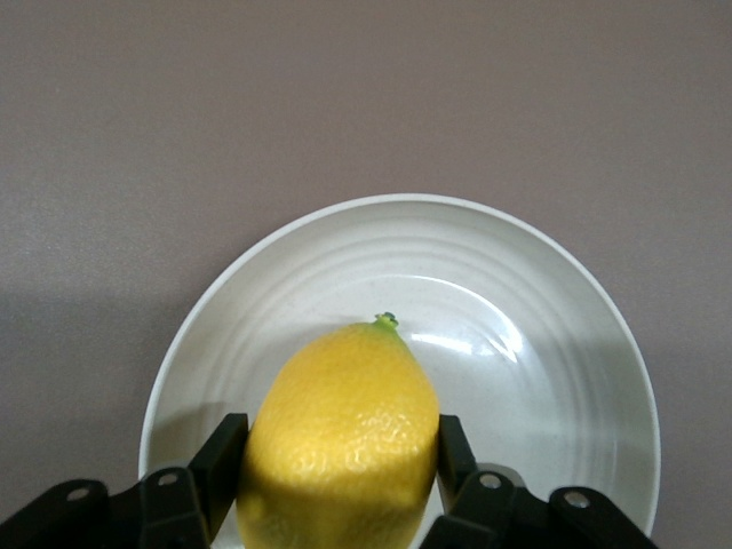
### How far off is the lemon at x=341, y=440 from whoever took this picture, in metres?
0.120m

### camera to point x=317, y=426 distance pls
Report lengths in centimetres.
12.3cm

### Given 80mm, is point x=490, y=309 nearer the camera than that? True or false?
false

